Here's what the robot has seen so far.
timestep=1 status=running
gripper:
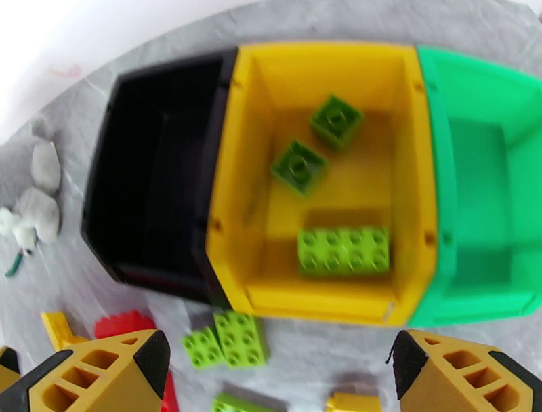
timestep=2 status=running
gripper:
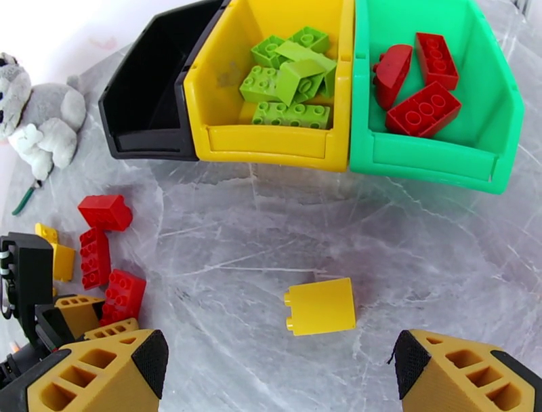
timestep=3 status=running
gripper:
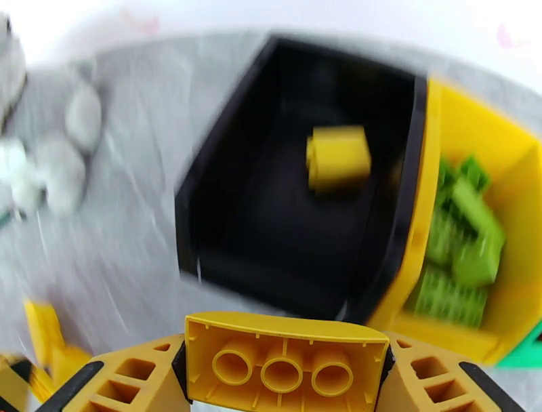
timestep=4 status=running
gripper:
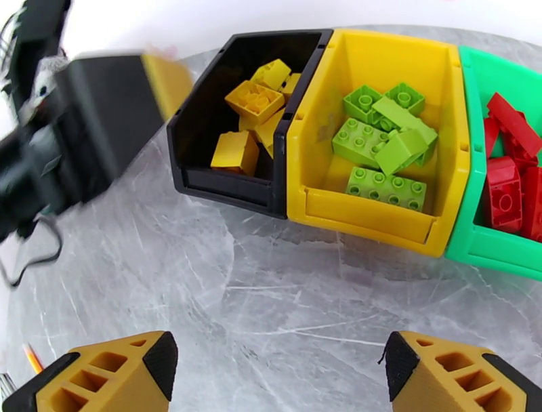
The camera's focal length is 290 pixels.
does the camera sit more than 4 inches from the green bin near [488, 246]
yes

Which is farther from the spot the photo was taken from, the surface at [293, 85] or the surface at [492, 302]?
The more distant is the surface at [293, 85].

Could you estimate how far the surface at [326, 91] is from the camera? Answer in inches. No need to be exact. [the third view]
The camera is 8 inches from the surface at [326, 91].

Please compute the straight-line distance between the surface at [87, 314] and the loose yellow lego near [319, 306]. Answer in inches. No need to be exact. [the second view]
The distance is about 8 inches.

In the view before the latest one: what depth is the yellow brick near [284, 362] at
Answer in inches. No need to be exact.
Roughly 3 inches from the viewpoint.

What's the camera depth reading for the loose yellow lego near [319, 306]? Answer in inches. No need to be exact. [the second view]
I'd say 6 inches.

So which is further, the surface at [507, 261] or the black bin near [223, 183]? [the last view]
The black bin near [223, 183], it's more distant.

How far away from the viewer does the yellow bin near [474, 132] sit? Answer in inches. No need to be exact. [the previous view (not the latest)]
It's roughly 7 inches from the lens.

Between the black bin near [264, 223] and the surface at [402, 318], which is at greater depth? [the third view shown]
My answer is the black bin near [264, 223].

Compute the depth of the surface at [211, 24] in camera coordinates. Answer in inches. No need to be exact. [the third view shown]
I'd estimate 12 inches.

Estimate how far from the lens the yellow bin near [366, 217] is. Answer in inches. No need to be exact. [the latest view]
Roughly 7 inches.

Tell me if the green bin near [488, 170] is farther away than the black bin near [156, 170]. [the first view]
no

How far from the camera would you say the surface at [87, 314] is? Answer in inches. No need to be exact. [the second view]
Its depth is about 8 inches.

